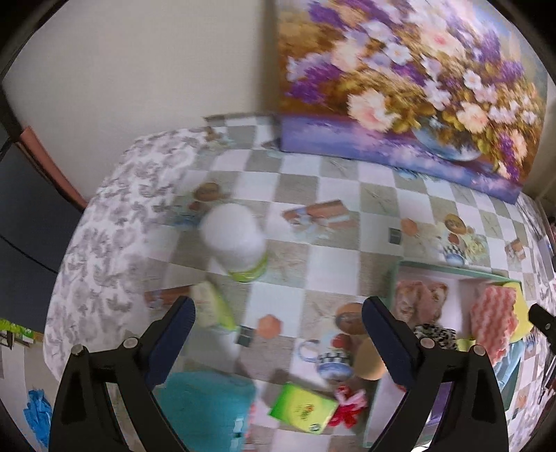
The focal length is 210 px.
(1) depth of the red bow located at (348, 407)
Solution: Roughly 16.8 centimeters
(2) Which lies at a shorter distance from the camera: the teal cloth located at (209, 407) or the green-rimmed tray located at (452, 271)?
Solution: The teal cloth
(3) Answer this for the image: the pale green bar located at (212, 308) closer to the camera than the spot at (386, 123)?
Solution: Yes
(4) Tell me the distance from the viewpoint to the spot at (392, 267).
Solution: Roughly 25.4 centimeters
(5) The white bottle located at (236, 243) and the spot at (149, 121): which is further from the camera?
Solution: The spot at (149, 121)
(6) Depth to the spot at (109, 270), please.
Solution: Roughly 29.5 centimeters
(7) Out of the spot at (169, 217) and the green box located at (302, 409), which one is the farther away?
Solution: The spot at (169, 217)
